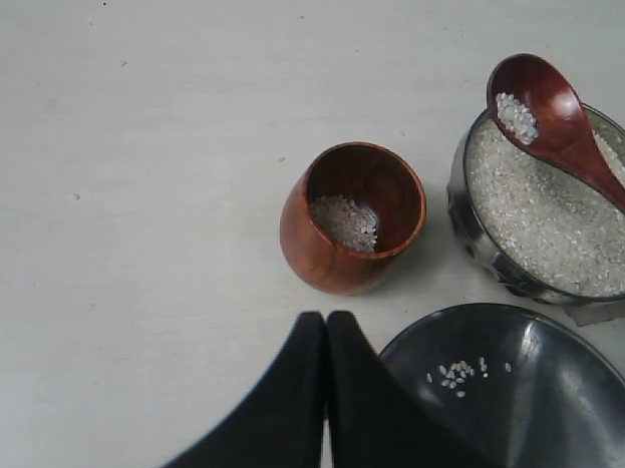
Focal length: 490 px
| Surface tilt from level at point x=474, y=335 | 24° |
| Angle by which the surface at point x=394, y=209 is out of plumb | 2° |
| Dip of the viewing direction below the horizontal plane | 65° |
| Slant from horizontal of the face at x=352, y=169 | 84° |
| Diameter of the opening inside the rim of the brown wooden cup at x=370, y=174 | 6.3 centimeters |
